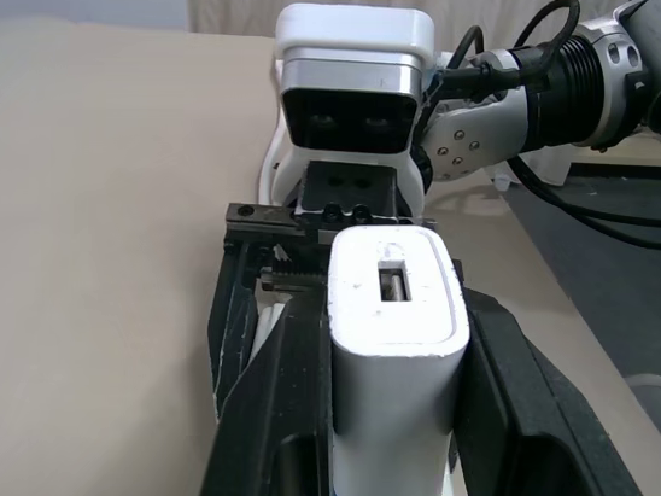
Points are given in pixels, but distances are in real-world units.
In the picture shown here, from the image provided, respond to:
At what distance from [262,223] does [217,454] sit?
0.122 m

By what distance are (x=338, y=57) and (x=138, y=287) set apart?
5.98 inches

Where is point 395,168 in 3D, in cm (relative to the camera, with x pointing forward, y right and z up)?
(17.5, 2.4, 2.9)

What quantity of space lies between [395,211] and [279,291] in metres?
0.055

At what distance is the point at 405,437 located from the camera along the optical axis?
0.264 ft

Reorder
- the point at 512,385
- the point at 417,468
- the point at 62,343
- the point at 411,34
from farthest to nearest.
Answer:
the point at 62,343 → the point at 411,34 → the point at 417,468 → the point at 512,385

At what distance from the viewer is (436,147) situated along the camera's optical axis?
258 mm

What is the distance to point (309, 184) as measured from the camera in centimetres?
17.0

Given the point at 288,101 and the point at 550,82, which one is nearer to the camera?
the point at 288,101

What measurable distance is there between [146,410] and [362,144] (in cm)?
12.6

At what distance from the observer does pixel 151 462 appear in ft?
0.532

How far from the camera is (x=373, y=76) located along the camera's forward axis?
0.138 meters

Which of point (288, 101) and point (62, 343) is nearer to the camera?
point (288, 101)

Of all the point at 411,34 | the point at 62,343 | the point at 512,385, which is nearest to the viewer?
the point at 512,385

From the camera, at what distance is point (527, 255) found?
0.908ft

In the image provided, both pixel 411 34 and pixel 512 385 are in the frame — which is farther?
pixel 411 34

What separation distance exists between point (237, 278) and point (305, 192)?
0.040m

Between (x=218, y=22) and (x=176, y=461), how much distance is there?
1.193 meters

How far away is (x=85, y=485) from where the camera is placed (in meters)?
0.155

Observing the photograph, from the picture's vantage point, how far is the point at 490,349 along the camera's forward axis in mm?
71

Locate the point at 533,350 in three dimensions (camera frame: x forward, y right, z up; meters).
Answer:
(0.071, 0.031, -0.016)

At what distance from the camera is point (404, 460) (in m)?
0.084

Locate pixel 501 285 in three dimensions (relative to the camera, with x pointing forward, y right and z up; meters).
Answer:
(0.257, 0.093, -0.020)
